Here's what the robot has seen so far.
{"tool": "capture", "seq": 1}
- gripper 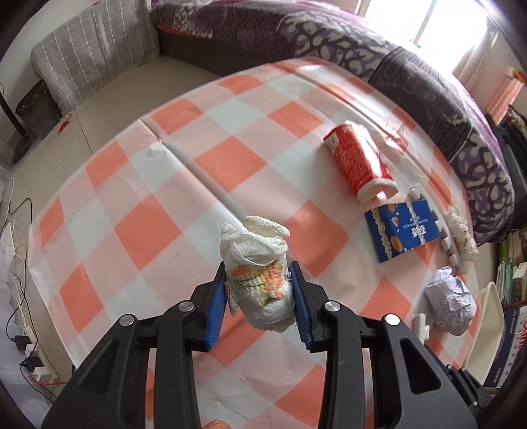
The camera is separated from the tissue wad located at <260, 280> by 93 millimetres.
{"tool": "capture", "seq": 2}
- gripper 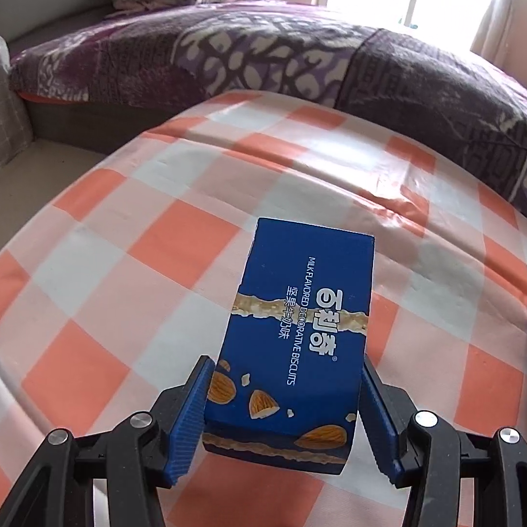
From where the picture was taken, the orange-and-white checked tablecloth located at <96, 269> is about 166 millimetres away.
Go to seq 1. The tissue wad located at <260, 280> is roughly 32 millimetres across.
